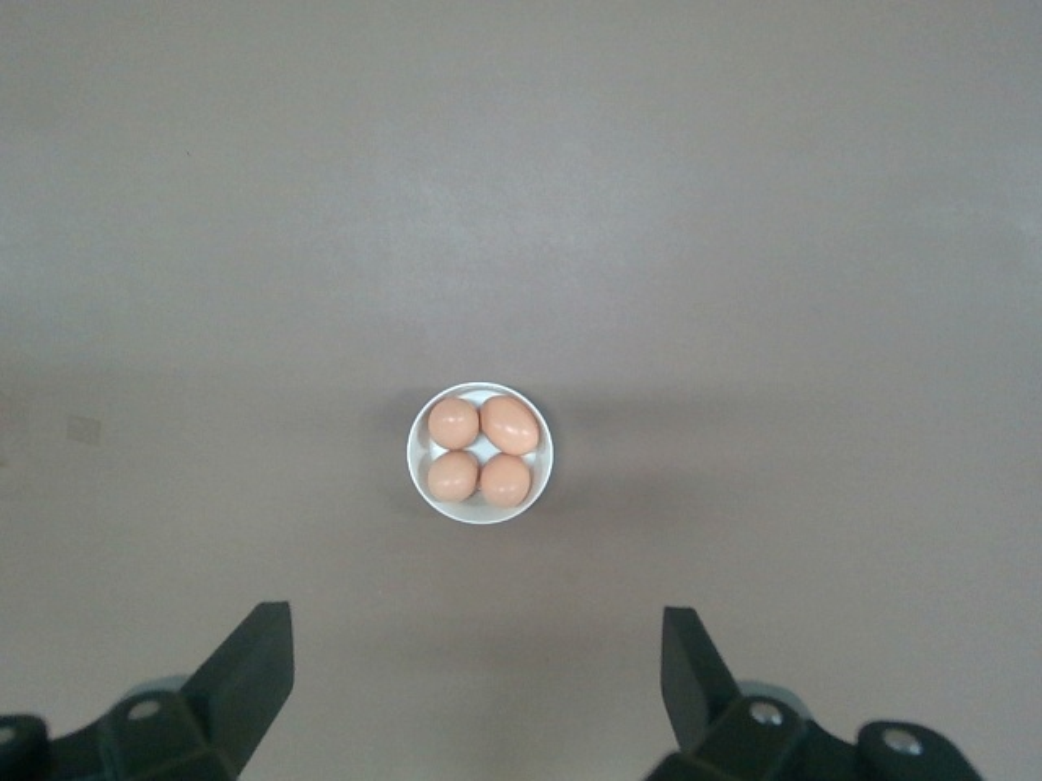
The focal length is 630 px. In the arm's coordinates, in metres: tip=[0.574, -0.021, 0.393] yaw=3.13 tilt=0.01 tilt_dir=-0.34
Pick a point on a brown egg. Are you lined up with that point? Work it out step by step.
Brown egg: at (508, 422)
Where the gripper would land: (511, 417)
Gap right in the picture ≈ -0.003 m
Gap up in the picture ≈ -0.004 m
Picture right, in the arm's axes = (cos(yaw), sin(yaw)) = (cos(3.13), sin(3.13)) = (-1.000, 0.012)
Picture up, in the arm's axes = (-sin(yaw), cos(yaw)) = (-0.012, -1.000)
Move = gap right × picture right + gap up × picture up = -0.003 × (-1.000, 0.012) + (-0.004) × (-0.012, -1.000) = (0.003, 0.004) m
Target = tip + move = (0.574, -0.021) + (0.003, 0.004) = (0.577, -0.017) m
Length of the move = √(0.003² + 0.004²) = 0.005 m
Lined up (within 0.02 m)? 0.005 < 0.02, so yes
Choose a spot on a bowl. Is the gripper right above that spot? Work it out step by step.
Bowl: at (472, 511)
Where the gripper would land: (511, 417)
Gap right in the picture ≈ -0.034 m
Gap up in the picture ≈ -0.079 m
Picture right, in the arm's axes = (cos(yaw), sin(yaw)) = (cos(3.13), sin(3.13)) = (-1.000, 0.012)
Picture up, in the arm's axes = (-sin(yaw), cos(yaw)) = (-0.012, -1.000)
Move = gap right × picture right + gap up × picture up = -0.034 × (-1.000, 0.012) + (-0.079) × (-0.012, -1.000) = (0.035, 0.079) m
Target = tip + move = (0.574, -0.021) + (0.035, 0.079) = (0.609, 0.058) m
Length of the move = √(0.035² + 0.079²) = 0.086 m
Lined up (within 0.02 m)? 0.086 ≥ 0.02, so no
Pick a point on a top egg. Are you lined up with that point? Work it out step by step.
Top egg: at (453, 415)
Where the gripper would land: (511, 417)
Gap right in the picture ≈ -0.047 m
Gap up in the picture ≈ 0.003 m
Picture right, in the arm's axes = (cos(yaw), sin(yaw)) = (cos(3.13), sin(3.13)) = (-1.000, 0.012)
Picture up, in the arm's axes = (-sin(yaw), cos(yaw)) = (-0.012, -1.000)
Move = gap right × picture right + gap up × picture up = -0.047 × (-1.000, 0.012) + 0.003 × (-0.012, -1.000) = (0.047, -0.004) m
Target = tip + move = (0.574, -0.021) + (0.047, -0.004) = (0.621, -0.025) m
Length of the move = √(0.047² + (-0.004)²) = 0.047 m
Lined up (within 0.02 m)? 0.047 ≥ 0.02, so no
